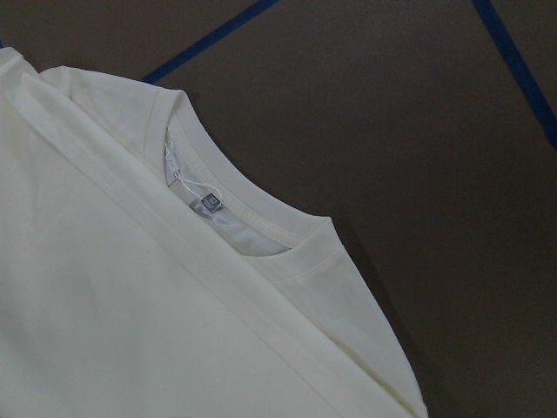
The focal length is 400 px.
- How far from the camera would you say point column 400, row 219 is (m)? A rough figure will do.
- Approx. 0.28 metres.
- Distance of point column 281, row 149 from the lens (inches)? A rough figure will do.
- Approx. 12 inches.
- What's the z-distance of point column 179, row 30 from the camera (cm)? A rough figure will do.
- Approx. 34 centimetres.
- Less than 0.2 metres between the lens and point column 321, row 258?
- No.
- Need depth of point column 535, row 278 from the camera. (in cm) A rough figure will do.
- Approx. 25 centimetres.
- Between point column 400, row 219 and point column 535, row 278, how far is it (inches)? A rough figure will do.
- Approx. 4 inches.
